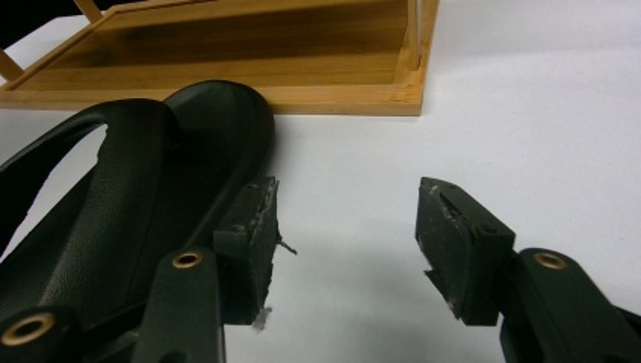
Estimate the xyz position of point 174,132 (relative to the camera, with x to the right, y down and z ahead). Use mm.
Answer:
(-87, -29, 197)

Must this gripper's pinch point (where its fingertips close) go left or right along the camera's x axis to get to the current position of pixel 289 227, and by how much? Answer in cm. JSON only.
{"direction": "left", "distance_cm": 2.4}

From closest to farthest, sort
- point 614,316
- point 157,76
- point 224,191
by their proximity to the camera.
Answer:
1. point 614,316
2. point 224,191
3. point 157,76

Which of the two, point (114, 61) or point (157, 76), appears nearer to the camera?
point (157, 76)

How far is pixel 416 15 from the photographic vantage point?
0.19 m

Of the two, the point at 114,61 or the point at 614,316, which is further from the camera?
the point at 114,61

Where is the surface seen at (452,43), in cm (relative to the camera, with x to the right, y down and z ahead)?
(9.7, -10.1, 23.8)

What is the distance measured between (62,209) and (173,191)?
0.08 m

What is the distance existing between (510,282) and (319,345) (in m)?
0.09

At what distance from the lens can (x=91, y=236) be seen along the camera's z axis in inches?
4.83

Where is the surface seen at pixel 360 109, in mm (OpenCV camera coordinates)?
(26, -45, 207)

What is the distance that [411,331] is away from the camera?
12.5cm

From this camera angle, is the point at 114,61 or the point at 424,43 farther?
the point at 114,61

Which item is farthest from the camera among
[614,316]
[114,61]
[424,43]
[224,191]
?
[114,61]

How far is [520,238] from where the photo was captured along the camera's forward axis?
0.454 feet

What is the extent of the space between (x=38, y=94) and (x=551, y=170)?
0.44m

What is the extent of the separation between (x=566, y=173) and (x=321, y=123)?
0.442 ft

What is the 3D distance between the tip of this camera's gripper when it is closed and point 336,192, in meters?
0.06

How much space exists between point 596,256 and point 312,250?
11.5cm

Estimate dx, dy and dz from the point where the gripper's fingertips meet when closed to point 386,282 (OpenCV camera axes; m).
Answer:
(0.019, 0.036, 0.027)

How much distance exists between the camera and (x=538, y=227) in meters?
0.14

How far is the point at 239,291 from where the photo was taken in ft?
0.24

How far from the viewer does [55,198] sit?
229 millimetres

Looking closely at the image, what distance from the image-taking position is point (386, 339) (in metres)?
0.13

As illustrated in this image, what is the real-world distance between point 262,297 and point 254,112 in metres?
0.14

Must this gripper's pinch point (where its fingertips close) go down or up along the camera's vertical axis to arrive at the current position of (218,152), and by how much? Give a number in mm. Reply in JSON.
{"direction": "up", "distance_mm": 24}

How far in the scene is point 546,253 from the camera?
0.07 metres
